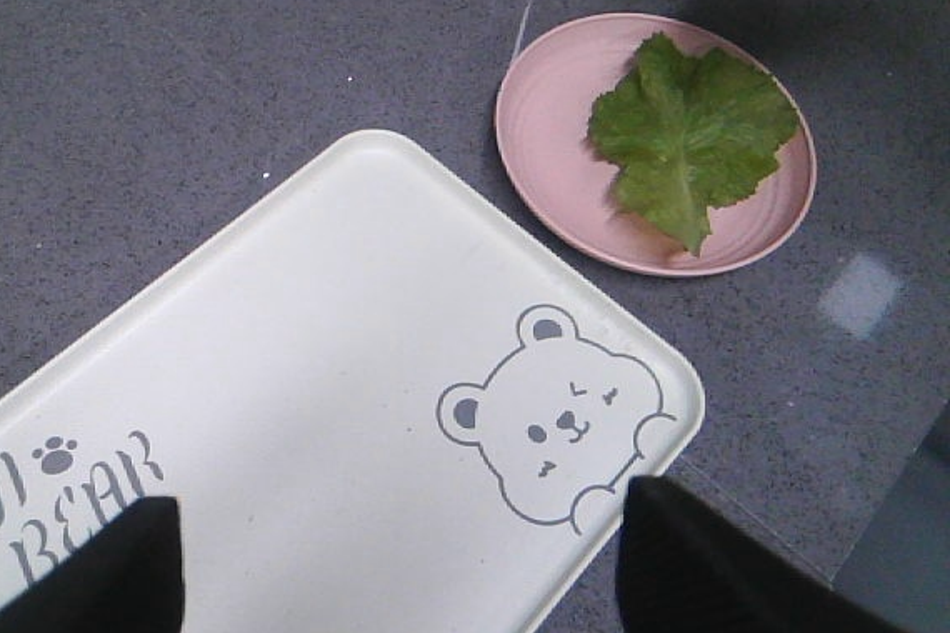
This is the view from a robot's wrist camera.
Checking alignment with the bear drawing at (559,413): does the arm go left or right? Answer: Right.
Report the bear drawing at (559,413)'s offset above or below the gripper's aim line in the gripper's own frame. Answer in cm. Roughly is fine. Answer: 13 cm down.
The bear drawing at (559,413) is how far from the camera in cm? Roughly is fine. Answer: 45 cm.
